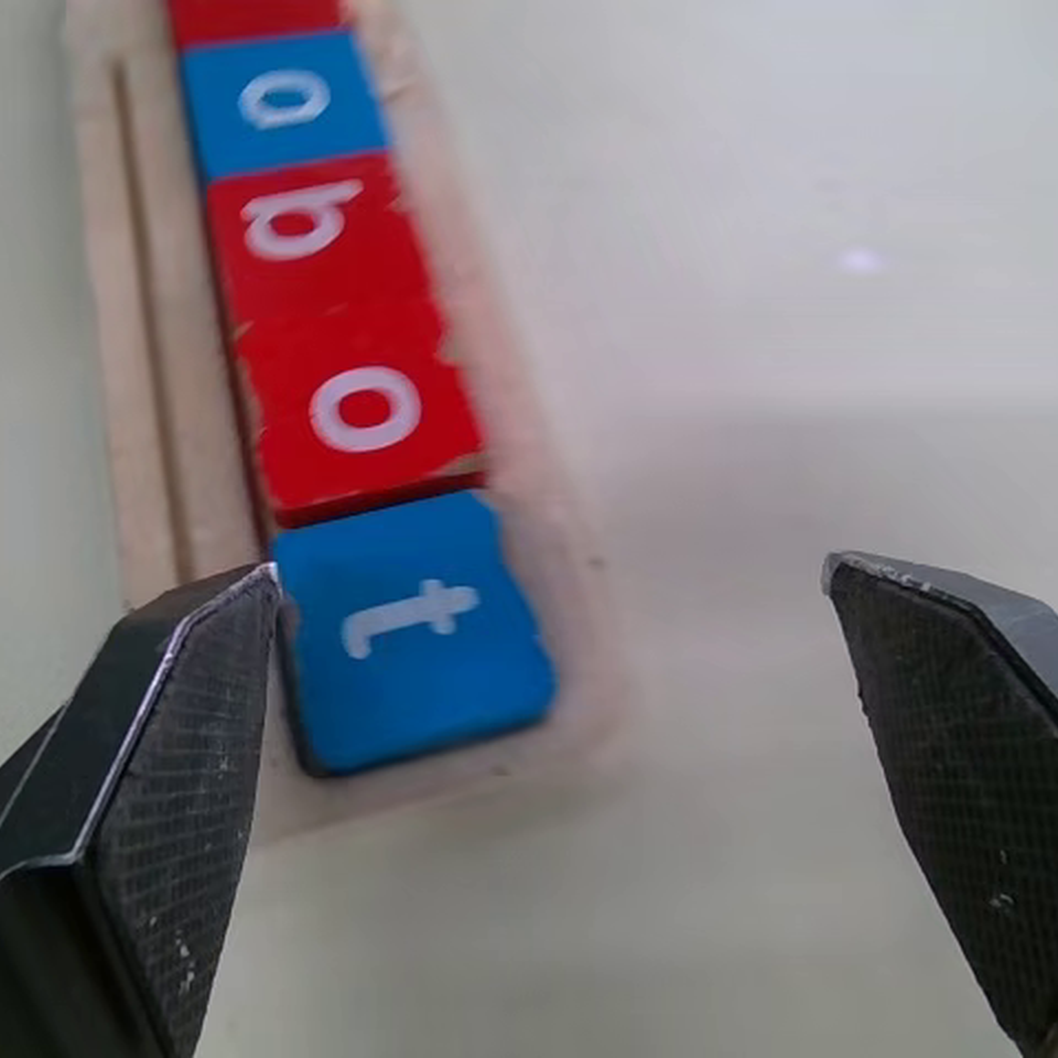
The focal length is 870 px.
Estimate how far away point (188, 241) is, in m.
0.136
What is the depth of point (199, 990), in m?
0.071
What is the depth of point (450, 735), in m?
0.106
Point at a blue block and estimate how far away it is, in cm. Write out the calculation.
Pixel: (417, 651)
Edges: (377, 512), (437, 749)
Span in pixels = sqrt((437 - 377)**2 + (749 - 512)**2) = 244 px
Physical span ~ 3.2 cm
Depth = focal length * physical span / span in pixels = 870 * 3.2 / 244 = 11.4 cm
